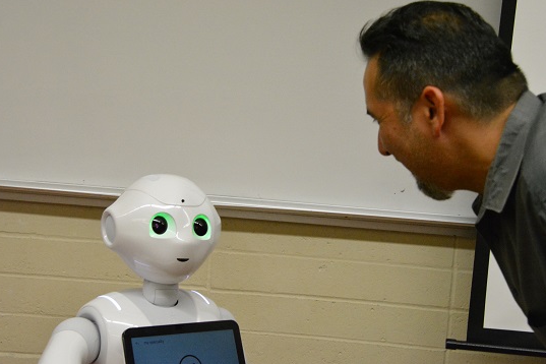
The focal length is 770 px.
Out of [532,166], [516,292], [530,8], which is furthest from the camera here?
[530,8]

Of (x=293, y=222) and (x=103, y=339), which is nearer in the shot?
(x=103, y=339)

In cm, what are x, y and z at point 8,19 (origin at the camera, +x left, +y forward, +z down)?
(79, 230, -48)

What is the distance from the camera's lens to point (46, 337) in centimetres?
231

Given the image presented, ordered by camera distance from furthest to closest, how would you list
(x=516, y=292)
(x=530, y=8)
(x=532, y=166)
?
(x=530, y=8), (x=516, y=292), (x=532, y=166)

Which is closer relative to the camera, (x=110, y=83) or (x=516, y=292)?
(x=516, y=292)

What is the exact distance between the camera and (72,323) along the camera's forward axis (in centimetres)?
149

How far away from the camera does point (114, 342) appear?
1.48m

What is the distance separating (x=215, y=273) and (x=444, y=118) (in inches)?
44.8

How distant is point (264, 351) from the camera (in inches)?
90.0

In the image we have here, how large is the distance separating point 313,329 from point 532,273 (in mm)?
1123

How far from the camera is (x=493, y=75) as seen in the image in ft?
4.33

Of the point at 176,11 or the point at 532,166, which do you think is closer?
the point at 532,166

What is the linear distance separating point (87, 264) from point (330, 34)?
1.00 meters

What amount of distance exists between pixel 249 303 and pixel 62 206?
2.06 ft

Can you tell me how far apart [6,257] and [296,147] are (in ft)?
3.04

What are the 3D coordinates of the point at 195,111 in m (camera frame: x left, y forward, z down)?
(0.23, 2.29, -0.21)

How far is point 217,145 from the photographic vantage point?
7.49ft

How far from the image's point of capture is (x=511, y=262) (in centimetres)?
137

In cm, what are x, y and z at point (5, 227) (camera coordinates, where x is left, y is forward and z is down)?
(80, 231, 14)

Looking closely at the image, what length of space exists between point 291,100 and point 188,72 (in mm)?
316

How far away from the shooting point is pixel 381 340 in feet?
7.48

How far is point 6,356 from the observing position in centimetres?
231
